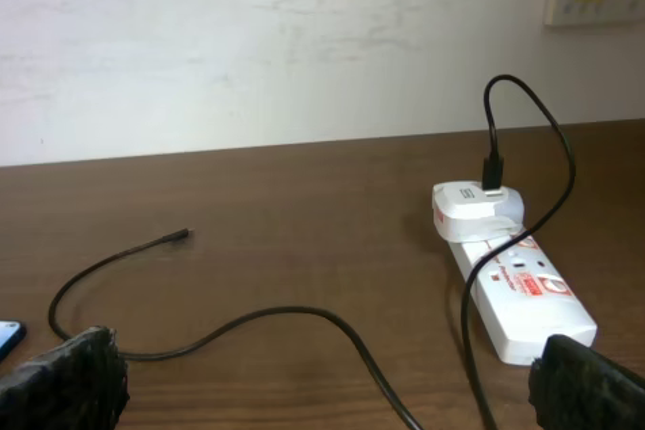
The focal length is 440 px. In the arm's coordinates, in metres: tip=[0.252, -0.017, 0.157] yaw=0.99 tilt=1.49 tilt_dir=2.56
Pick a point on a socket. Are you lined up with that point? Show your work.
Socket: at (519, 285)
Spot straight below the gripper: below the image
Gap right in the image ≈ 0.124 m
Gap up in the image ≈ 0.174 m
Image right, in the arm's axes = (cos(yaw), sin(yaw)) = (cos(0.99), sin(0.99)) = (0.549, 0.836)
Image up, in the arm's axes = (-sin(yaw), cos(yaw)) = (-0.836, 0.549)
Move = gap right × image right + gap up × image up = 0.124 × (0.549, 0.836) + 0.174 × (-0.836, 0.549) = (-0.077, 0.199) m
Goal = tip + move = (0.252, -0.017) + (-0.077, 0.199) = (0.175, 0.182) m
Distance to move = √((-0.077)² + 0.199²) = 0.213 m
Lined up (within 0.02 m)? 0.213 ≥ 0.02, so no
